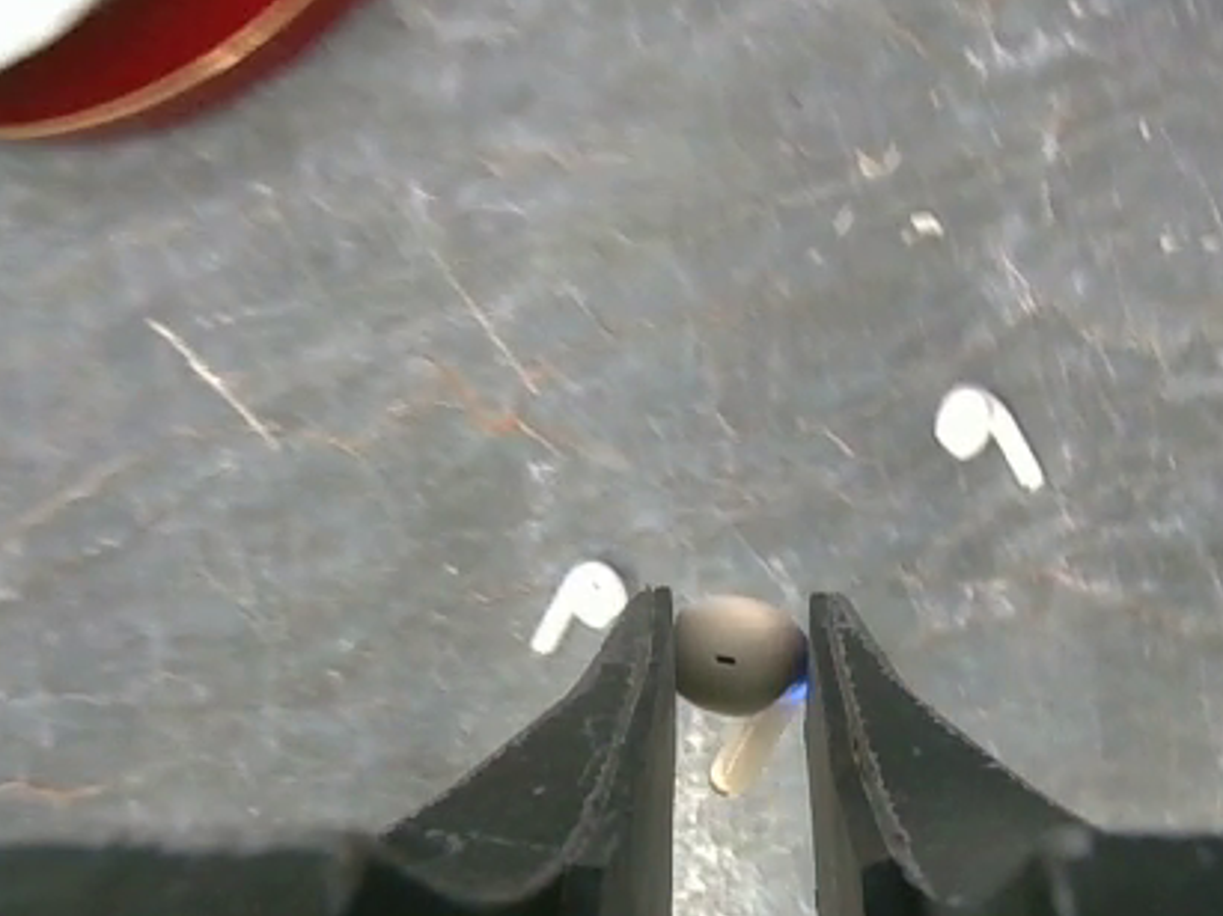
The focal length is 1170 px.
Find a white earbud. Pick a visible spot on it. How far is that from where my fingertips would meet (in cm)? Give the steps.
Where the fingertips would meet: at (747, 626), depth ≈ 14.9 cm
White earbud: at (977, 417), depth ≈ 30.0 cm
Ahead = object depth − fingertip depth = 30.0 − 14.9 = 15.1 cm
Right of the fingertips ≈ 5.7 cm
Down from the fingertips ≈ -3.2 cm
Distance = √(ahead² + right² + down²) = √(15.1² + 5.7² + (-3.2)²) = 16.5 cm
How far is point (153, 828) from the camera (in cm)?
34.6
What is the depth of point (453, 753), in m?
0.326
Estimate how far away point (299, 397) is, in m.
0.363
